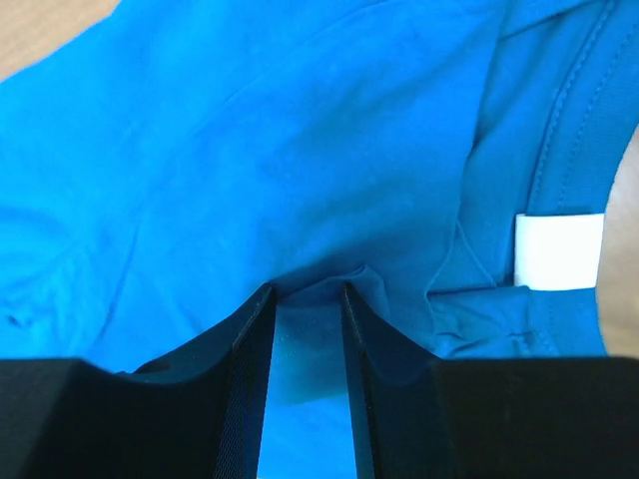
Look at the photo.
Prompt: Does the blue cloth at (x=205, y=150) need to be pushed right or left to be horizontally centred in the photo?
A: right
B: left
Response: A

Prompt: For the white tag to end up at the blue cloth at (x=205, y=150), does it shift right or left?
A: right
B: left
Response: B

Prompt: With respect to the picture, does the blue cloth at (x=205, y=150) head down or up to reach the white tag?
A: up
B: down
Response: B

